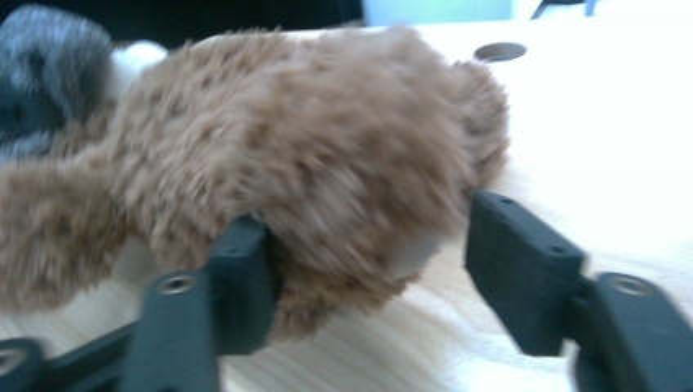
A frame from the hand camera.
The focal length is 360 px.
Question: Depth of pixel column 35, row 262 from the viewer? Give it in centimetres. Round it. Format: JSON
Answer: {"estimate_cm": 15}

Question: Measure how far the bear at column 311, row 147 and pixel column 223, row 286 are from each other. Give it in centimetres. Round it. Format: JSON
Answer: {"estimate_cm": 3}

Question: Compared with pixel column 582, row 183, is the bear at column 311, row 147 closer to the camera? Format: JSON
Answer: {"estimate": true}

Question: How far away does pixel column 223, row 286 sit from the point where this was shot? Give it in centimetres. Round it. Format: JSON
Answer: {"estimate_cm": 7}

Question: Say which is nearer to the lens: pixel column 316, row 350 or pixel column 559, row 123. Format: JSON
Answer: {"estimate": "pixel column 316, row 350"}

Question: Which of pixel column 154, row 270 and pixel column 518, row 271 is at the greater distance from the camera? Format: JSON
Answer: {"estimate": "pixel column 154, row 270"}

